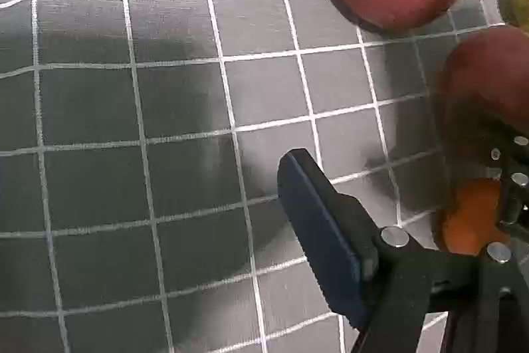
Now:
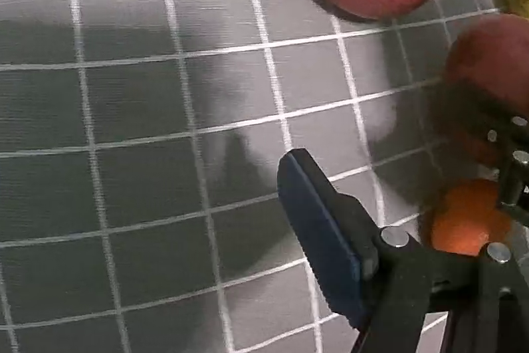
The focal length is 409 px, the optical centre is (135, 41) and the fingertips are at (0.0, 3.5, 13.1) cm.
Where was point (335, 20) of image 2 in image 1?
[359, 30]
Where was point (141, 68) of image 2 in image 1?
[184, 70]
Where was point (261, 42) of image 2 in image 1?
[293, 49]
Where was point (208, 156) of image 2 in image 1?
[242, 153]
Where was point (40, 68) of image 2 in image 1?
[95, 67]
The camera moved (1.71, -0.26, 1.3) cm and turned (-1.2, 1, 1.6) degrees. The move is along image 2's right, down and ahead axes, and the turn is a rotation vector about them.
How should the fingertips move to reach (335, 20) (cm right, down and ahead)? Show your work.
Match in image 1: (359, 30)
Lens distortion: too large to triangulate
Depth ≈ 18.4 cm
Right of the camera ≈ 9.9 cm
Down from the camera ≈ -1.0 cm
From the fingertips = (right, down, depth) − fingertips = (9.9, -1.0, 18.4) − (0.0, 3.5, 13.1) = (9.9, -4.5, 5.3) cm
Between the fingers? no
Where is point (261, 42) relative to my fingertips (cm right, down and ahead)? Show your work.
Match in image 1: (293, 49)
Lens distortion: too large to triangulate
Depth ≈ 17.6 cm
Right of the camera ≈ 5.6 cm
Down from the camera ≈ 0.0 cm
From the fingertips = (right, down, depth) − fingertips = (5.6, 0.0, 17.6) − (0.0, 3.5, 13.1) = (5.6, -3.5, 4.5) cm
Between the fingers? no
